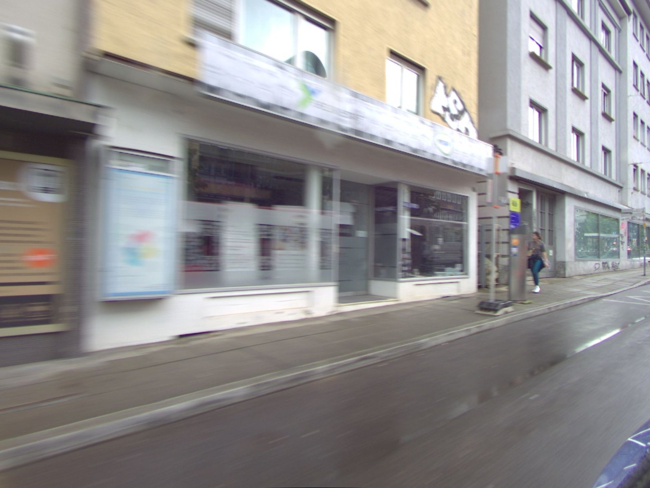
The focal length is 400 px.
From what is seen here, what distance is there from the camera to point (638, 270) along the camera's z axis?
19388mm

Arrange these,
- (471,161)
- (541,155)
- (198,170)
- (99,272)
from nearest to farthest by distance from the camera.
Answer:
(99,272) < (198,170) < (471,161) < (541,155)

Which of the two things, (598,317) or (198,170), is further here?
(598,317)

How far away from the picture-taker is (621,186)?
69.9 feet

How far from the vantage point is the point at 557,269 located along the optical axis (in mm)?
15700

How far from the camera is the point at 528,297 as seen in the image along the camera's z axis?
9401mm

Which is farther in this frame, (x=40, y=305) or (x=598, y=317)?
(x=598, y=317)

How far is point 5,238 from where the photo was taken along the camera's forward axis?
4333 millimetres

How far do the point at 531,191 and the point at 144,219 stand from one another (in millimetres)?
13059

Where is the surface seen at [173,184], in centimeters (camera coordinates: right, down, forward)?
(-202, -76, 534)

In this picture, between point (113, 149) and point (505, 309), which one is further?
point (505, 309)

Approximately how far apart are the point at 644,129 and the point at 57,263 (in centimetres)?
3050

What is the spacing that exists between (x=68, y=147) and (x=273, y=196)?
7390 mm

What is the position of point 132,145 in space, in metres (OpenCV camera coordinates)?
(-2.54, -1.24, 5.25)

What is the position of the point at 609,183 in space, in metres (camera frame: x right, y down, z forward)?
(13.82, -2.83, 19.83)

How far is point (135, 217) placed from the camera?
505 centimetres

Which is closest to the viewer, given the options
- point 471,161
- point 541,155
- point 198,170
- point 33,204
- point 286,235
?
point 33,204

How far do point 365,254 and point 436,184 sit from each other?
244cm

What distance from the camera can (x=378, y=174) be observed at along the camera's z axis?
8.49 metres

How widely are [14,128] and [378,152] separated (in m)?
6.15

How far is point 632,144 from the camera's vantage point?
21.6 m

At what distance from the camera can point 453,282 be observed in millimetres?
10459

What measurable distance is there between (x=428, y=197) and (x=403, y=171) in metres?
1.34
